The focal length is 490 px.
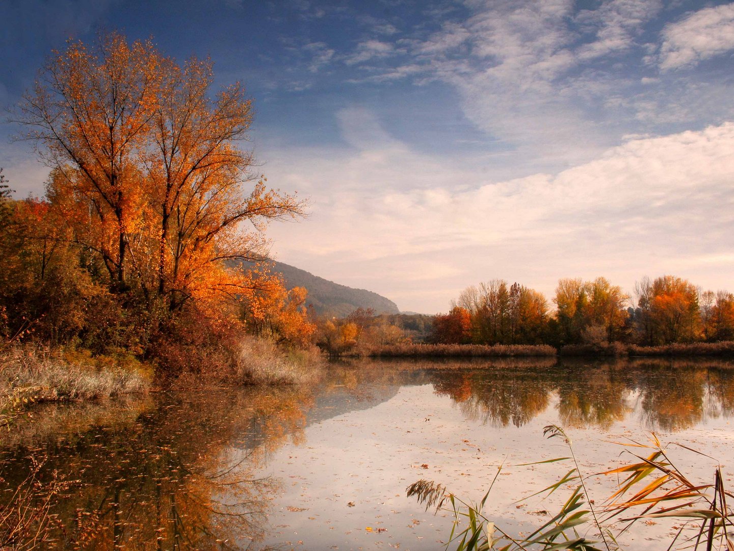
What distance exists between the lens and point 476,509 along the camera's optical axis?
325 cm

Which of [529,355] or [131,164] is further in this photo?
[529,355]

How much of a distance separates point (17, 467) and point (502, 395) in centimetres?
1468

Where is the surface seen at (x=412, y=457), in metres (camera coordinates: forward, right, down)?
(9.05, 0.82, 3.35)

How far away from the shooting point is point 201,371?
1919cm

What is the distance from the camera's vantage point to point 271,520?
236 inches

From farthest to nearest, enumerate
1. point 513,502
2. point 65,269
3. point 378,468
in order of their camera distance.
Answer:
1. point 65,269
2. point 378,468
3. point 513,502

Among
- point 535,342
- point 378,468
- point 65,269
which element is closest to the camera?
point 378,468

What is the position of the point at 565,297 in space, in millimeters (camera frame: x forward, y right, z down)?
(60477, 24130, 2714)

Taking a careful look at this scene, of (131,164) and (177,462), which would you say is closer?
(177,462)

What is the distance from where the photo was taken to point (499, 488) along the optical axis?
7.29 m

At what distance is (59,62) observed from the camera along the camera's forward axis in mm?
17057

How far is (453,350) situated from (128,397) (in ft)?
111

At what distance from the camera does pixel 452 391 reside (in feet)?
64.5

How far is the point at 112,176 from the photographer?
18.0m

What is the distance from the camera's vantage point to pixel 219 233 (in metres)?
20.0

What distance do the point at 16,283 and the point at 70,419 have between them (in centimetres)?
718

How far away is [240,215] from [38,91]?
8014 millimetres

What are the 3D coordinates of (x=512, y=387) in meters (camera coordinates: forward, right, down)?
(20.37, 5.97, 4.62)

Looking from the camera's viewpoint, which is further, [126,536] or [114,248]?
[114,248]

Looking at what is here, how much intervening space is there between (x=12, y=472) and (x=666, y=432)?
12.6 meters

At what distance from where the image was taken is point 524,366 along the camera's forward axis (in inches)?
1331

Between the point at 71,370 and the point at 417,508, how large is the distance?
12258 mm
